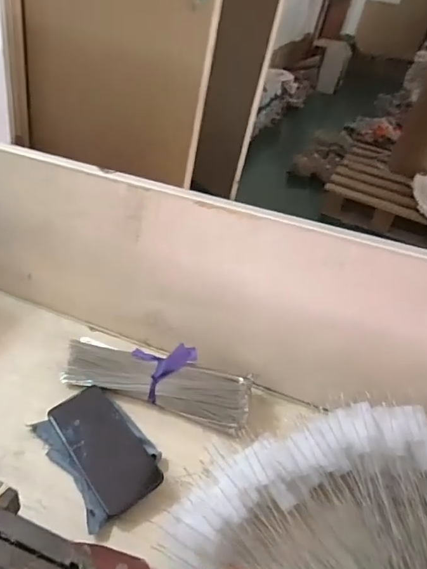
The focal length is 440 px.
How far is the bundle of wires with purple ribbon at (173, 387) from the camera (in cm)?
61.0
